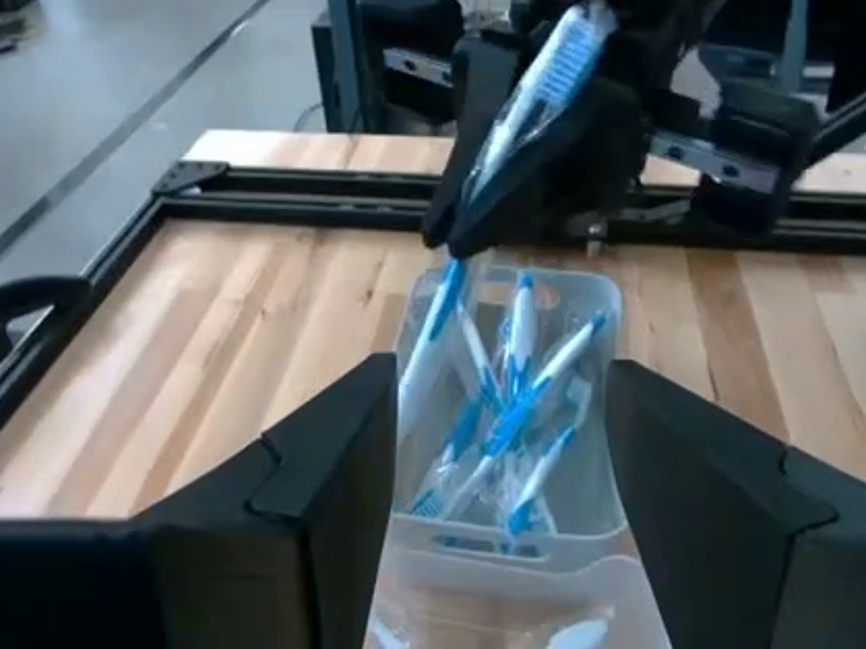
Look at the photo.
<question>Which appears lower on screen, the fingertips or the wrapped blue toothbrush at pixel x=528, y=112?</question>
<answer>The fingertips.</answer>
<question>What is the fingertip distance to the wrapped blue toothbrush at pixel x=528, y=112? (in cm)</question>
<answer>16 centimetres.</answer>
